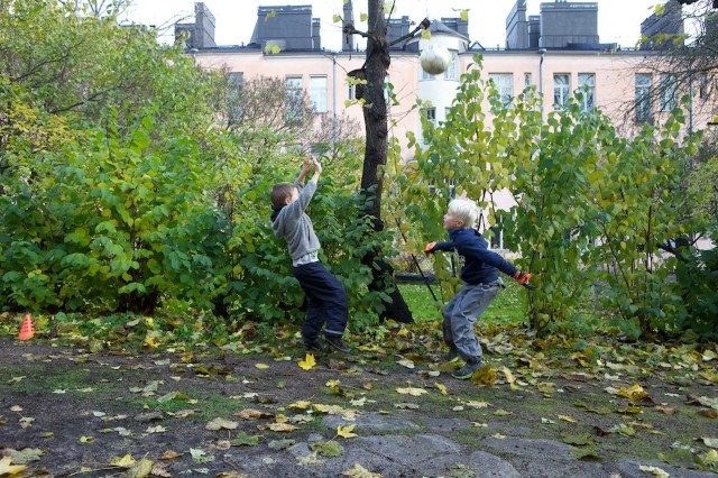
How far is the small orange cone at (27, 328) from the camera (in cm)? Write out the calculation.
Edge pixels: (29, 313), (23, 340)
Physical size ~ 25.1 cm
Size in pixels = sqrt((29 - 23)**2 + (340 - 313)**2) = 28 px
Focal length ~ 810 px
Distance from the camera = focal length * physical size / size in pixels = 810 * 25.1 / 28 = 726.1 cm
